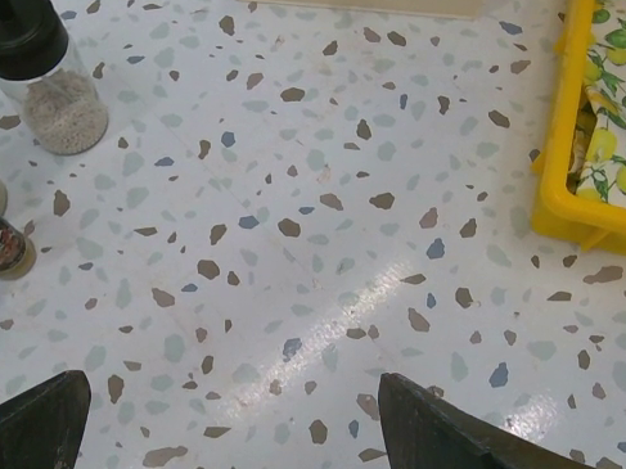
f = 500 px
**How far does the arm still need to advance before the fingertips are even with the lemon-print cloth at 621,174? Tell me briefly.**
8.4 inches ahead.

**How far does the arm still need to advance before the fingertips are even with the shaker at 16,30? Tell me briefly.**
10.8 inches ahead.

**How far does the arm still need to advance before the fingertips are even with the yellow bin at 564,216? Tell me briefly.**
7.0 inches ahead.

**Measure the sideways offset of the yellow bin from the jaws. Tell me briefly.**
Just about 8.3 inches to the right.

